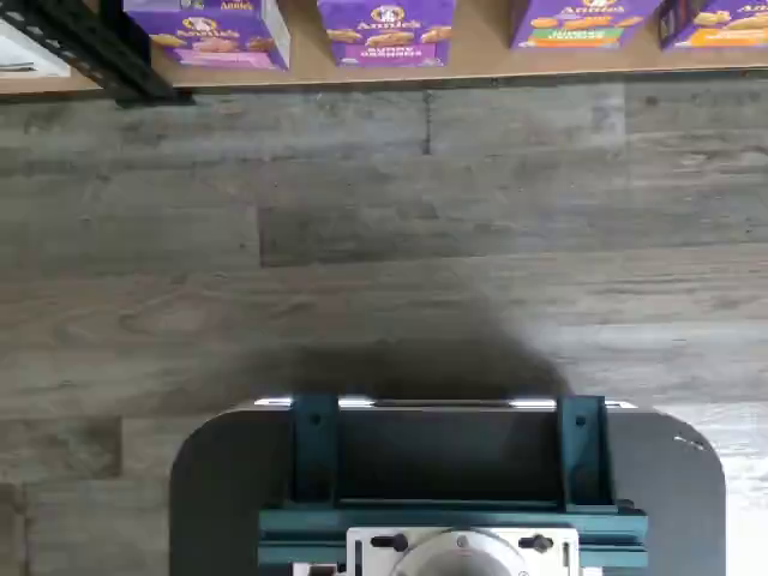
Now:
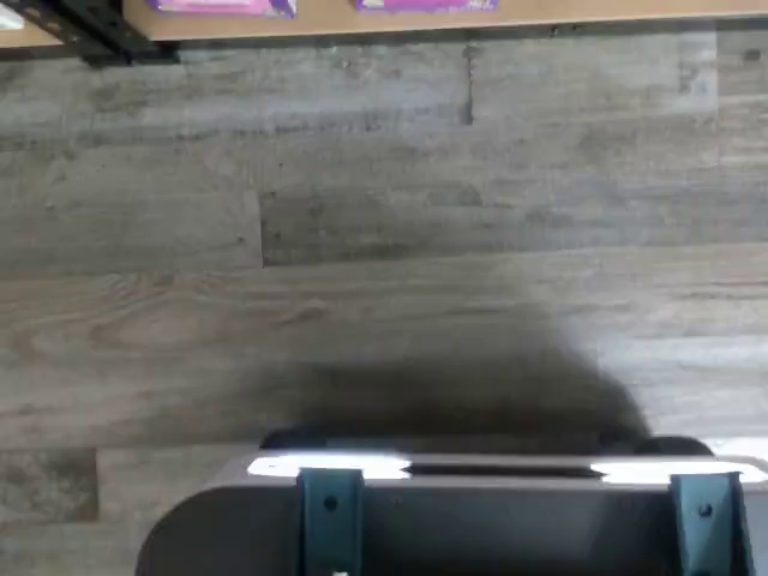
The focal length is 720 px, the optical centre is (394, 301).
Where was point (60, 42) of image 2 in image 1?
[100, 87]
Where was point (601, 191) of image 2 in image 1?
[533, 208]
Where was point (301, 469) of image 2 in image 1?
[294, 398]
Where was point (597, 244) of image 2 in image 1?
[530, 250]
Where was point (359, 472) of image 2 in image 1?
[336, 398]
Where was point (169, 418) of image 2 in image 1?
[182, 392]
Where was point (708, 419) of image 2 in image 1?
[620, 390]
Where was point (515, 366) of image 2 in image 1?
[465, 349]
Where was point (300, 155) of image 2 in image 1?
[292, 178]
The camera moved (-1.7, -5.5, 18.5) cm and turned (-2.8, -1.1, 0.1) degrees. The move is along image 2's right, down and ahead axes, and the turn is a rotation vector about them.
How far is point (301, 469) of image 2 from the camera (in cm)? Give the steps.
Same point in image 1: (294, 398)
Lens distortion: small
With the camera's turn undone = (294, 398) rotated by (2.8, 1.1, -0.1) degrees = (309, 362)
Shift in y = 362 - 469 = -107 px
Pixels from centre = 362 - 301 = 61 px
Depth = (focal length · move down - pixels from centre · move ahead) / shift = (720 · (-5.5) - 61 · 18.5) / (-107) = (-3960 - 1128.5) / (-107) = -5088.5 / (-107) = 47.6 cm
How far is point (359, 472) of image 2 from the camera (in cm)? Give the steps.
Same point in image 1: (336, 398)
Lens distortion: small
With the camera's turn undone = (336, 398) rotated by (2.8, 1.1, -0.1) degrees = (350, 362)
Shift in y = 362 - 472 = -110 px
Pixels from centre = 362 - 301 = 61 px
Depth = (focal length · move down - pixels from centre · move ahead) / shift = (720 · (-5.5) - 61 · 18.5) / (-110) = (-3960 - 1128.5) / (-110) = -5088.5 / (-110) = 46.3 cm
